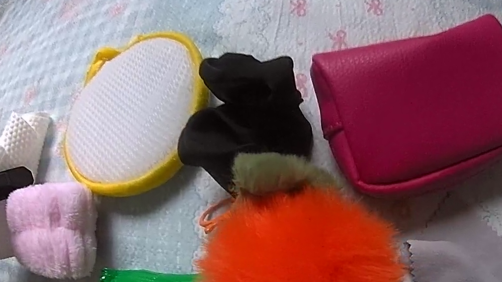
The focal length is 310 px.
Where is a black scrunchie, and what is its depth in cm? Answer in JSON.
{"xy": [258, 118], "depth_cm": 12.8}
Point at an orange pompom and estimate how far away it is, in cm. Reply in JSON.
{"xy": [302, 272], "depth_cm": 7.9}
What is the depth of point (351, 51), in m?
0.114
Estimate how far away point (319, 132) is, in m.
0.151
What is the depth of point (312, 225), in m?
0.086
